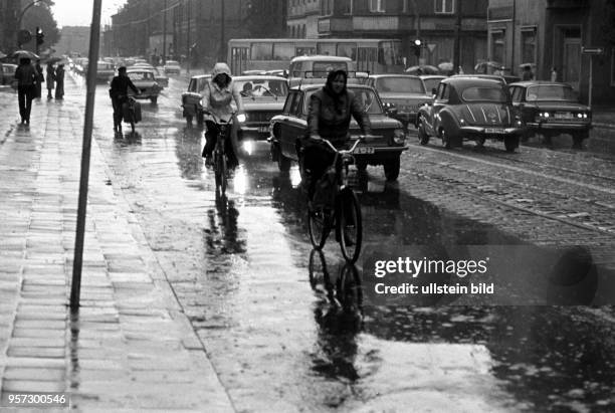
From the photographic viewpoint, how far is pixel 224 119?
1817cm

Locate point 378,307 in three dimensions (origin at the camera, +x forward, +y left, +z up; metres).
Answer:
(9.38, -0.49, -0.70)

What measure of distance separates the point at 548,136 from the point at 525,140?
0.64m

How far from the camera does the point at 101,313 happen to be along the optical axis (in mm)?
8703

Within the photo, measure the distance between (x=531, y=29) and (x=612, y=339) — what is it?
174 feet

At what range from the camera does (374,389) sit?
6.93m

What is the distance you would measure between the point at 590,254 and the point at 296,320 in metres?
4.18

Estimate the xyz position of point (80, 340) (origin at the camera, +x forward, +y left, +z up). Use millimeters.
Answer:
(7770, 1300, -767)

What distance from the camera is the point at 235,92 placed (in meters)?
18.4

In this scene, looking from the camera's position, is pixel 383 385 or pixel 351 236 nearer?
pixel 383 385

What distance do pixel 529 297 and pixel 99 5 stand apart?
366 cm

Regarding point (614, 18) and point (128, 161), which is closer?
point (128, 161)

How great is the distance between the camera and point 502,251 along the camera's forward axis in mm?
12258

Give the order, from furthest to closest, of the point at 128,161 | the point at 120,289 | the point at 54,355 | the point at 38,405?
the point at 128,161, the point at 120,289, the point at 54,355, the point at 38,405

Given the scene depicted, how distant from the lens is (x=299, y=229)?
14.0 metres

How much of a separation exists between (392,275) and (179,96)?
58199 mm

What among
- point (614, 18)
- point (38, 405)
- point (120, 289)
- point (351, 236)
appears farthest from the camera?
point (614, 18)

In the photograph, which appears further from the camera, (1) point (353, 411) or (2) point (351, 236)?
(2) point (351, 236)

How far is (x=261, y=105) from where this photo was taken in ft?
93.9

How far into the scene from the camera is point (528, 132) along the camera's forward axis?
104 ft

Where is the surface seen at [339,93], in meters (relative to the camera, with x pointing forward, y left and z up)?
(12.36, -0.29, 1.03)

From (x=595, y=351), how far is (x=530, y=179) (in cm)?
1359

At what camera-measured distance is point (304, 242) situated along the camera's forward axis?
42.3ft
